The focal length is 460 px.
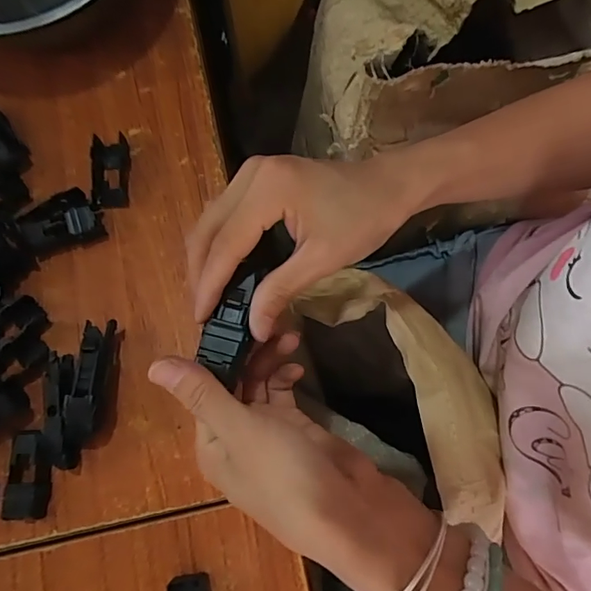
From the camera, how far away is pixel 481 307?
38.2cm

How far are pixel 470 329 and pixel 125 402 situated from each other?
28.4 cm

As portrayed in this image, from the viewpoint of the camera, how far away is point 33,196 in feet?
1.150

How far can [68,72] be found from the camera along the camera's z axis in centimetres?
37.7

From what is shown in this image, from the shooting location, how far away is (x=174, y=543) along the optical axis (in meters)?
0.282

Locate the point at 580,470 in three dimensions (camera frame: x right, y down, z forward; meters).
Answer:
(0.156, 0.096, 0.252)

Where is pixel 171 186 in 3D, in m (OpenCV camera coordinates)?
(-0.093, -0.081, 0.345)

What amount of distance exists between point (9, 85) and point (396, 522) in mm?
415

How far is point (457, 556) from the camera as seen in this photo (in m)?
0.195

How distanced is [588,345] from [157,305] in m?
0.261

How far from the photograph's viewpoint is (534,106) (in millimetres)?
272

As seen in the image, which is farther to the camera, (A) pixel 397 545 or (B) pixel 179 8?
(B) pixel 179 8

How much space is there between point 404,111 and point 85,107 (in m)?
0.247

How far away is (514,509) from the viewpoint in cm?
31.6

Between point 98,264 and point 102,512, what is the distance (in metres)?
0.166

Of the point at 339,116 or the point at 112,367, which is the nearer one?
the point at 112,367

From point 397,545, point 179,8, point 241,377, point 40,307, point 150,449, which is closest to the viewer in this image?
point 397,545

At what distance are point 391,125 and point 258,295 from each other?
170 mm

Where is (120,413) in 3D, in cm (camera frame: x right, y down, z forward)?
(-11.5, 7.7, 30.4)

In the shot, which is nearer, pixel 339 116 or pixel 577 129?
pixel 577 129

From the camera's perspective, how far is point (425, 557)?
0.188 m

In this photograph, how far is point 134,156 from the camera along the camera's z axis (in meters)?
0.356

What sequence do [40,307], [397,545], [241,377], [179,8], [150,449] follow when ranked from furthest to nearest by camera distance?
[179,8] > [40,307] > [150,449] > [241,377] > [397,545]
